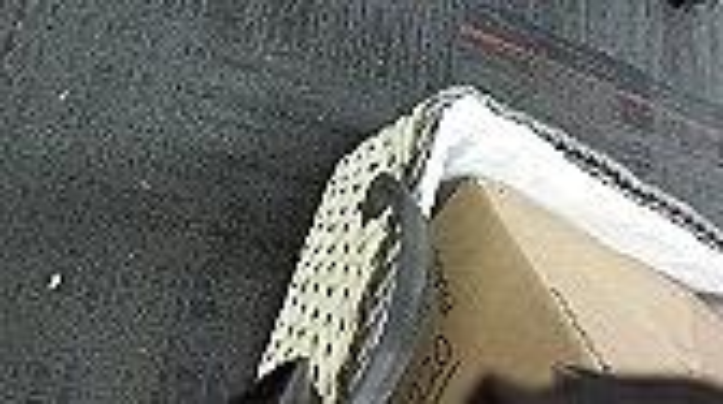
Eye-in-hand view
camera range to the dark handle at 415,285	147 mm.
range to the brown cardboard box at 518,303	197 mm.
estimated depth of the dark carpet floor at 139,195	314 mm.
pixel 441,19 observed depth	460 mm.
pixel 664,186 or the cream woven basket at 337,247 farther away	Pixel 664,186.
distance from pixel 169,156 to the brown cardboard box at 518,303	290 mm.
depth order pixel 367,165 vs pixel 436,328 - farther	Pixel 367,165.
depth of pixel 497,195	271 mm.
